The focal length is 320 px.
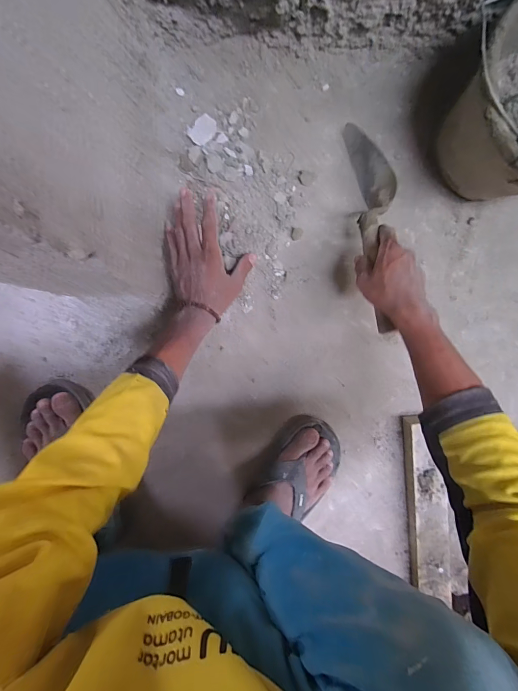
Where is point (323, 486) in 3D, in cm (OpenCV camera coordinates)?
(10.5, 23.0, 52.6)

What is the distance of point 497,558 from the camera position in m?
0.248

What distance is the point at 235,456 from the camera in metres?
0.526

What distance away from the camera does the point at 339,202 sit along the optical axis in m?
0.522

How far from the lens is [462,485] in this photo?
311mm

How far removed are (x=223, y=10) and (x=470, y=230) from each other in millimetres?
482

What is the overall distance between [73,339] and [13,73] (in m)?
0.397

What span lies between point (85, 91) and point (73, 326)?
1.115ft

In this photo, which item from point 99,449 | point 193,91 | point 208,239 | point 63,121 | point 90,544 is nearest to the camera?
point 63,121

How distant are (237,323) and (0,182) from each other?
1.258ft

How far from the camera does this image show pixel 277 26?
445 millimetres

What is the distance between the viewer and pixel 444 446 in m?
0.333

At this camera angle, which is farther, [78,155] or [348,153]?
[348,153]

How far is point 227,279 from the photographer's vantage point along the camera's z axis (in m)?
0.446

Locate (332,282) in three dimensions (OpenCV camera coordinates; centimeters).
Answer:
(12.2, -10.4, 53.4)

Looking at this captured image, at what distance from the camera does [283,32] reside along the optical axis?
0.451m

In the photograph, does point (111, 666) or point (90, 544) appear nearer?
point (111, 666)

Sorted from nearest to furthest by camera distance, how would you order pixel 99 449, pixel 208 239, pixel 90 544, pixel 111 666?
pixel 111 666 < pixel 90 544 < pixel 99 449 < pixel 208 239

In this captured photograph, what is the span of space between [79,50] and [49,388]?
41.3 cm

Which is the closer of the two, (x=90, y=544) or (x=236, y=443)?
(x=90, y=544)

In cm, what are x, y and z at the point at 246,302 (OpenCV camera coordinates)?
(-2.0, -7.0, 51.8)

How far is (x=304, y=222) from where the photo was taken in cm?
52.0

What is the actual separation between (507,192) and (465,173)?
6.3cm
